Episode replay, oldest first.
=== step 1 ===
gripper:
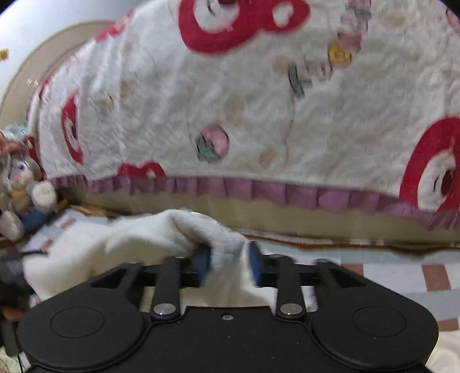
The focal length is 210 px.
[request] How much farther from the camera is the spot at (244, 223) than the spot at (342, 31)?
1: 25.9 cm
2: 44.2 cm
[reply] 1
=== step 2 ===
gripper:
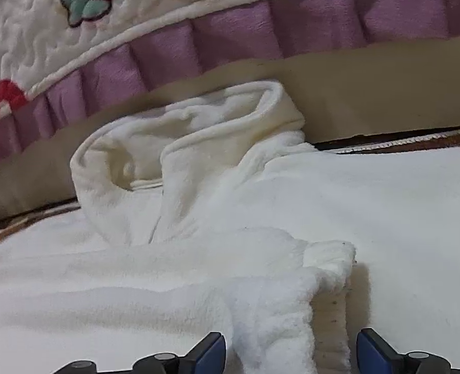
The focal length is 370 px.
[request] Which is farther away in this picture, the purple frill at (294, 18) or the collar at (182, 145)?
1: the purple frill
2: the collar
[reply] 2
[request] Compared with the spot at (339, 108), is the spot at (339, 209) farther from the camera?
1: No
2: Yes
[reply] 1
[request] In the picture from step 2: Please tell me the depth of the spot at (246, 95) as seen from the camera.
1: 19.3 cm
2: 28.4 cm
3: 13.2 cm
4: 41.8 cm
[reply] 2
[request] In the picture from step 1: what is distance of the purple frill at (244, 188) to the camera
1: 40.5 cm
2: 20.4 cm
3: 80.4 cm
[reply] 1
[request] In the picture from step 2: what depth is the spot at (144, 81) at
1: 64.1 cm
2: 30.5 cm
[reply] 2
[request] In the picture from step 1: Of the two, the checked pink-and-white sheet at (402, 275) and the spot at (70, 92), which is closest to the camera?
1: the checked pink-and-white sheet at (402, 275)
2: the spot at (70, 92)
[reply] 1
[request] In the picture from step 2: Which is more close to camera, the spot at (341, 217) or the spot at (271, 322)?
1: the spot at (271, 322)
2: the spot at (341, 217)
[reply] 1
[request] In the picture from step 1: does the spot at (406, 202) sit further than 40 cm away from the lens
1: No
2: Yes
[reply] 1
